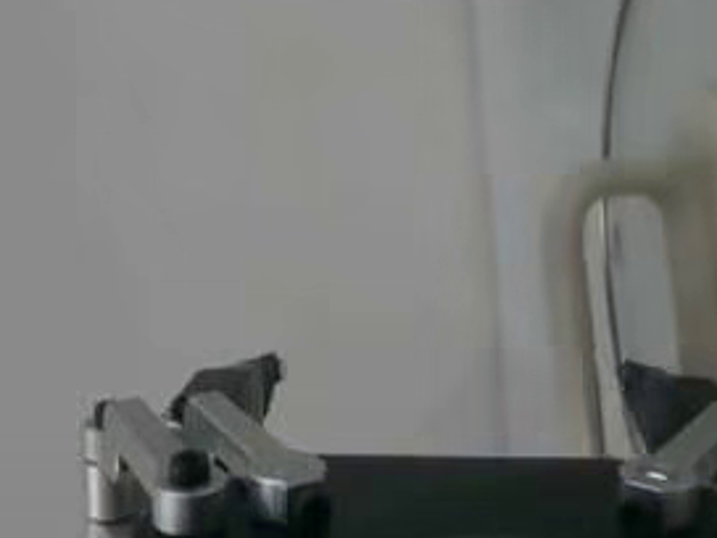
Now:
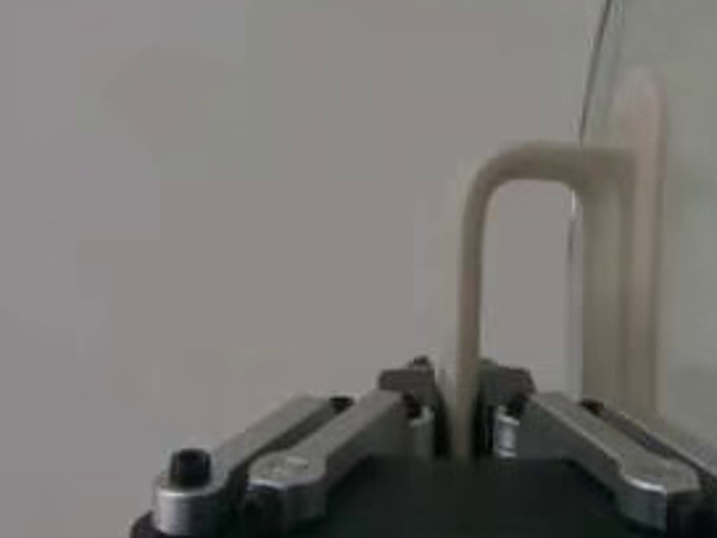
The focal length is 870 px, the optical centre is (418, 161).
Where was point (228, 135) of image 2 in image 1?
out of view
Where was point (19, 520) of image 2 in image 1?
out of view
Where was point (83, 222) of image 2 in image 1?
out of view
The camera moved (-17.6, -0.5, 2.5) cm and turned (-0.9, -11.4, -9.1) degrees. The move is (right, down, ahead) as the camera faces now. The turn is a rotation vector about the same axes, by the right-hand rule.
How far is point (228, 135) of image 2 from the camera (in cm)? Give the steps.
Same point in image 1: out of view, so can't triangulate
Depth: about 59.4 cm
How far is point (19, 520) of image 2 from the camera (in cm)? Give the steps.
Same point in image 1: out of view, so can't triangulate
Depth: about 61.8 cm
